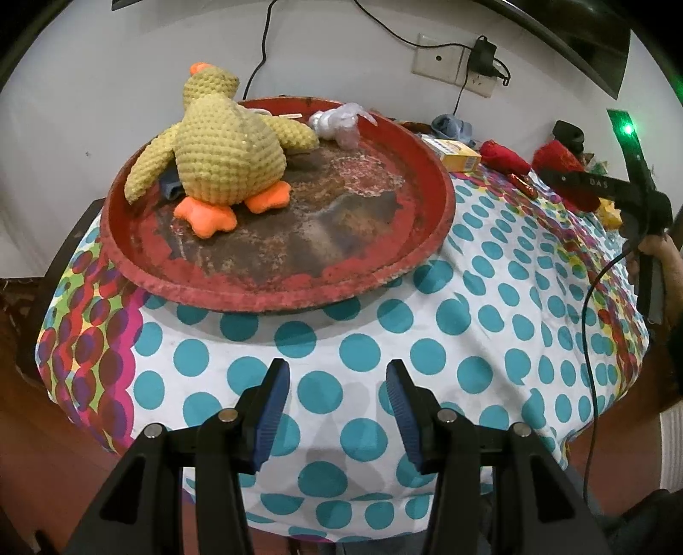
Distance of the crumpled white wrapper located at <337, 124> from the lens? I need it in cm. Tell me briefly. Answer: About 24.9 centimetres.
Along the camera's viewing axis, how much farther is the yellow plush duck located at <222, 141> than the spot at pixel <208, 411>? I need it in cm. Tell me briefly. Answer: 2.8 centimetres.
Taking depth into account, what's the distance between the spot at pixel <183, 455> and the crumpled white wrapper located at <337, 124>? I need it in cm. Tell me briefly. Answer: Somewhere around 31.0 centimetres.
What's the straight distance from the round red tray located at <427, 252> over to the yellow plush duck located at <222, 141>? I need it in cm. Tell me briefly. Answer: Roughly 15.8 centimetres.
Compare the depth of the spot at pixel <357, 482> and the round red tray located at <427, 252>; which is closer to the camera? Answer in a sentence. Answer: It looks like the spot at pixel <357, 482> is nearer.
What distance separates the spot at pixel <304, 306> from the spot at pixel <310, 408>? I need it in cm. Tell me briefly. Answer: About 5.5 centimetres, straight-line.
